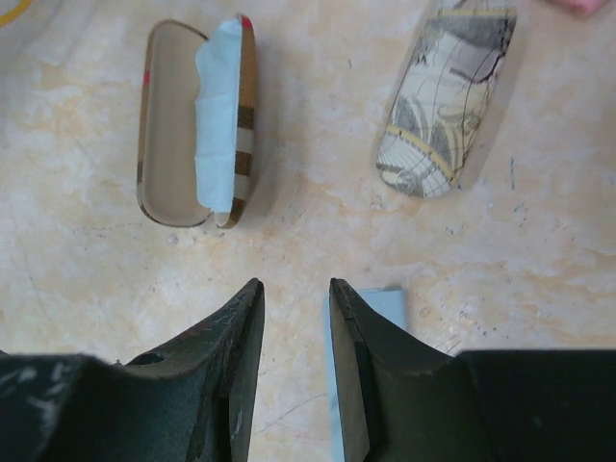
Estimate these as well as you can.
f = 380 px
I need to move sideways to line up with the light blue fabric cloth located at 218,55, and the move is 6.7 cm to the left.
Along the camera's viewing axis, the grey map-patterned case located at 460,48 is 25.3 cm out.
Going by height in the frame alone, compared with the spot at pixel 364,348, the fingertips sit higher.
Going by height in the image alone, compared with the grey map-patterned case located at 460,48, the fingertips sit lower.
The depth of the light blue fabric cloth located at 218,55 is 30.1 cm.
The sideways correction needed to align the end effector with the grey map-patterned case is 10.8 cm to the right.
